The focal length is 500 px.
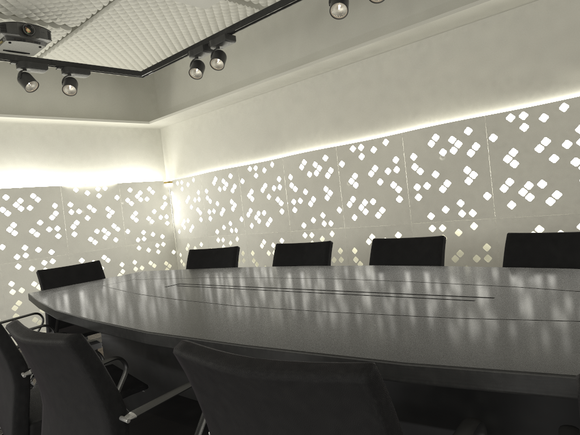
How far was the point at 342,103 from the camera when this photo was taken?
13.1ft

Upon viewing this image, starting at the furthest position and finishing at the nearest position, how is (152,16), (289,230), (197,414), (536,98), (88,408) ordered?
1. (289,230)
2. (152,16)
3. (536,98)
4. (197,414)
5. (88,408)

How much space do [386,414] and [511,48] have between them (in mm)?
2982

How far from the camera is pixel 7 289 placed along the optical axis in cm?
436

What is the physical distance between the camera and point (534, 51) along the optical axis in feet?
9.83

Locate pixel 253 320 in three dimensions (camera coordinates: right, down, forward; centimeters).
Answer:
(-11, 31, 150)

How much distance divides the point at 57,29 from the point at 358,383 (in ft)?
13.0

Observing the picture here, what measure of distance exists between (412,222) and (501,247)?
637 millimetres

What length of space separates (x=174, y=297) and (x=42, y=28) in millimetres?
2394

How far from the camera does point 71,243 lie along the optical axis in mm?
4786

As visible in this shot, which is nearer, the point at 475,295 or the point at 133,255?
the point at 475,295

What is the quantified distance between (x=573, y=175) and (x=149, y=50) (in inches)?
139

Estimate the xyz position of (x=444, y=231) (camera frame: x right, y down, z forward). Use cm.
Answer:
(106, 10, 344)

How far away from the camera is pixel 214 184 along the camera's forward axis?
5.18 metres

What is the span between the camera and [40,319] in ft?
14.9

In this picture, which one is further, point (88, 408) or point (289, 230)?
point (289, 230)

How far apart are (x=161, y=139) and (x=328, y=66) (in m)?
2.58

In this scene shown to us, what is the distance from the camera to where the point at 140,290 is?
242 cm

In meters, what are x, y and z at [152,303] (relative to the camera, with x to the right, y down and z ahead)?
(-0.55, 0.34, 2.01)

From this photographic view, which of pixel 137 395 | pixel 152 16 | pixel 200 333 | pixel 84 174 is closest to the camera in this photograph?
pixel 200 333

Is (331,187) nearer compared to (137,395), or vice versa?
(137,395)

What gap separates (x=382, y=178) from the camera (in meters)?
3.72

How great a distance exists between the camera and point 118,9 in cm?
356
